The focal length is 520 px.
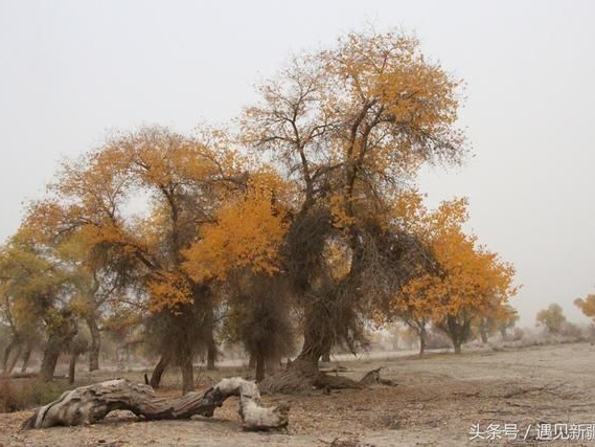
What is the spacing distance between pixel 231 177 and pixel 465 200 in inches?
313

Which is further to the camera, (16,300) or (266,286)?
(16,300)

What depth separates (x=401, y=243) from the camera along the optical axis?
15812 mm

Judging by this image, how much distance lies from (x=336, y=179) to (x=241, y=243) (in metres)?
3.89

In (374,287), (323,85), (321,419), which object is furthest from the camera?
(323,85)

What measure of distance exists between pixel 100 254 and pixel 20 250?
1620cm

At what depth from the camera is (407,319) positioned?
17.8 m

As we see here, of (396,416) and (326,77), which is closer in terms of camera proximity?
(396,416)

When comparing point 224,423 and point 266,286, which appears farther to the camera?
point 266,286

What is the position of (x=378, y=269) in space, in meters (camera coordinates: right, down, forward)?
(2.30, 1.31, 14.73)

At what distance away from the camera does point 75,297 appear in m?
32.4

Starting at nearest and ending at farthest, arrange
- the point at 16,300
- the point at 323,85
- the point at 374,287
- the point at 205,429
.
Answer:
the point at 205,429, the point at 374,287, the point at 323,85, the point at 16,300

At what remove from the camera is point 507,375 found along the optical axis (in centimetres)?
1958

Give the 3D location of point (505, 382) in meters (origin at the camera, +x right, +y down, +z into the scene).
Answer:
(6.68, 5.10, 16.44)

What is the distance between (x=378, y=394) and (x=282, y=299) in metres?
4.57

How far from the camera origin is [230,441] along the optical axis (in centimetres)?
799

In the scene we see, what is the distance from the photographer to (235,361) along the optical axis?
223 feet

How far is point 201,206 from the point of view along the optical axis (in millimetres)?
19002

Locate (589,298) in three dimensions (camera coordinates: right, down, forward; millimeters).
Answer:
(34493, 8899, 60292)

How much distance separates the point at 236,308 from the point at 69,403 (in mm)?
14331

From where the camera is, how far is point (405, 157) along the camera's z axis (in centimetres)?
1675

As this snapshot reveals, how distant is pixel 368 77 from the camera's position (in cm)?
1587

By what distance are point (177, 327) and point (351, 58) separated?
1114 centimetres
